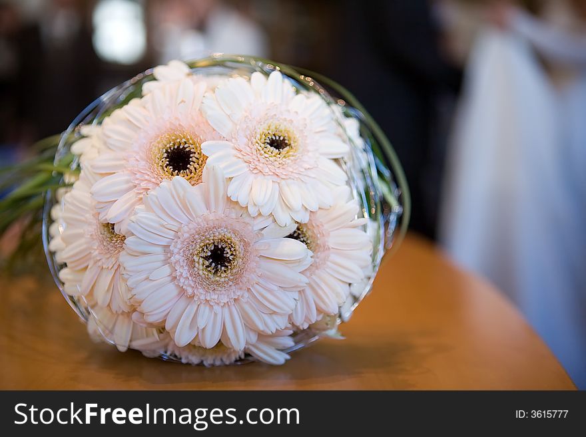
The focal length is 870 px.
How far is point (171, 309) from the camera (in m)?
0.493
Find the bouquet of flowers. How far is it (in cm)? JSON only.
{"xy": [220, 212], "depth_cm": 48.8}
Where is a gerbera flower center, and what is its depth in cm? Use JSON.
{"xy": [214, 259], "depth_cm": 49.3}
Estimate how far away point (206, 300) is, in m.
0.494
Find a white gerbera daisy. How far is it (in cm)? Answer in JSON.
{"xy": [211, 265], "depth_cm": 49.1}
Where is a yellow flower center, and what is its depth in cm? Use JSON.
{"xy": [180, 156], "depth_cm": 50.6}
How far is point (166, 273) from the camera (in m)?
0.488
